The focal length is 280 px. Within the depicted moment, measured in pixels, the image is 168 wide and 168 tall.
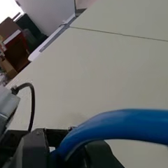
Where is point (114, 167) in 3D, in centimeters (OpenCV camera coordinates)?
(0.8, 2.2, 7.2)

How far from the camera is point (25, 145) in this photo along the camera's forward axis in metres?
0.077

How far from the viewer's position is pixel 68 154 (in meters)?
0.078

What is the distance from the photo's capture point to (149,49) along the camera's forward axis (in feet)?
1.660

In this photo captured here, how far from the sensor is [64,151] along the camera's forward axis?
7.8cm

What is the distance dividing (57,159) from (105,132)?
24mm

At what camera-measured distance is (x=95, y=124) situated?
0.217ft

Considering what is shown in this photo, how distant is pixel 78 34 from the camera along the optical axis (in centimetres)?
76.1

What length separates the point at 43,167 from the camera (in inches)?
2.69

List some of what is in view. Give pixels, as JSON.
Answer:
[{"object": "cable", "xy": [144, 127]}]

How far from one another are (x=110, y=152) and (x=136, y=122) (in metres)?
0.022

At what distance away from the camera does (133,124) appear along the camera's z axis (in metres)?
0.060

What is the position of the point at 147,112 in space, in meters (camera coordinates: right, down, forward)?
(0.013, 0.006, 0.060)
